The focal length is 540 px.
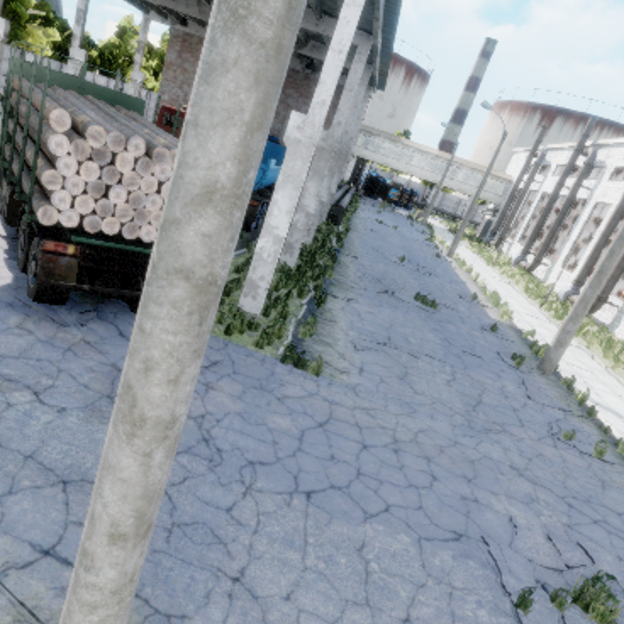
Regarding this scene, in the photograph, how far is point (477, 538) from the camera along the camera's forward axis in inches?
317

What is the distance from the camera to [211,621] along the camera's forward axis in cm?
496

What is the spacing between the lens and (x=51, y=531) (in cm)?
525

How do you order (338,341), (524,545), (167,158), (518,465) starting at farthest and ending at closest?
1. (338,341)
2. (518,465)
3. (167,158)
4. (524,545)

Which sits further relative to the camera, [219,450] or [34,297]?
[34,297]

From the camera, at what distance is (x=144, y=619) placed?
15.4ft

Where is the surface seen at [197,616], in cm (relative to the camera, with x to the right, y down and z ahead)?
(-113, 299, 496)

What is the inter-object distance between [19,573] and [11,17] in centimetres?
5655

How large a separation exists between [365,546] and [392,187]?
75.1 metres

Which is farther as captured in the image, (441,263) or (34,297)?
(441,263)

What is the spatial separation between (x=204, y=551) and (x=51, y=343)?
5.06 metres

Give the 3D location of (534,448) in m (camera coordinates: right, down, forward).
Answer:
(4.85, 3.08, 12.27)

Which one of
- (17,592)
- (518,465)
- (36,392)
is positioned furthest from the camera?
(518,465)

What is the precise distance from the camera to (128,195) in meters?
9.54

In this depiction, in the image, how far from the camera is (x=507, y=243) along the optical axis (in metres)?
60.6

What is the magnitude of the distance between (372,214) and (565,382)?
1505 inches

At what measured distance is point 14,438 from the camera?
6374mm

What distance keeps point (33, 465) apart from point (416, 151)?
2677 inches

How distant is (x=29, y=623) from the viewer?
13.9 ft

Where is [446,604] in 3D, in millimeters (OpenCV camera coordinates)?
(1618, 3578, 6457)

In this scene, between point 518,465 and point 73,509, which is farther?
point 518,465

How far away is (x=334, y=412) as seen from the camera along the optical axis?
10358mm

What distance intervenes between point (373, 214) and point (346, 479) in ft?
160
